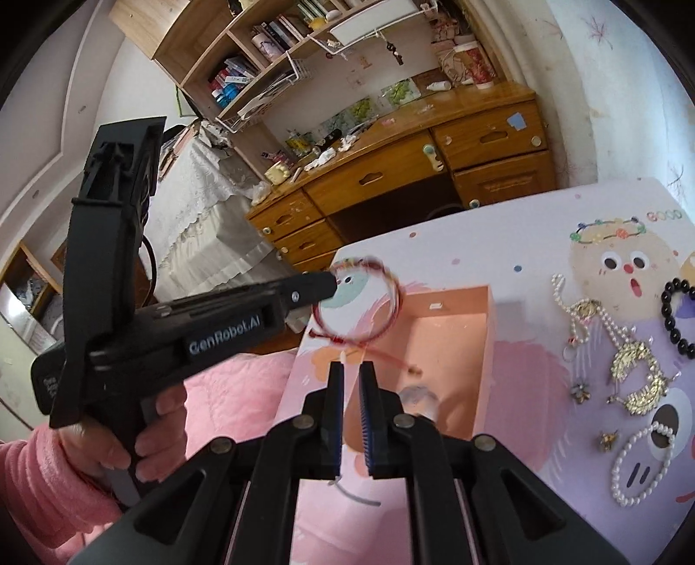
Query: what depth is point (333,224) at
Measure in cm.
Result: approx. 100.6 centimeters
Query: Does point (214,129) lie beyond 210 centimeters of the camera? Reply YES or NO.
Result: NO
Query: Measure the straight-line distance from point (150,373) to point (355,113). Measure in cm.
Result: approx. 136.1 centimeters
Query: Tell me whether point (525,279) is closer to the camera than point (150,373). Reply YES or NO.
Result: NO
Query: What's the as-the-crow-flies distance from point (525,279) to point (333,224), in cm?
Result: approx. 83.5 centimeters
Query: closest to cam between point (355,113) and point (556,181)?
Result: point (556,181)
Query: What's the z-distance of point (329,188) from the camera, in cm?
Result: approx. 87.0 centimeters
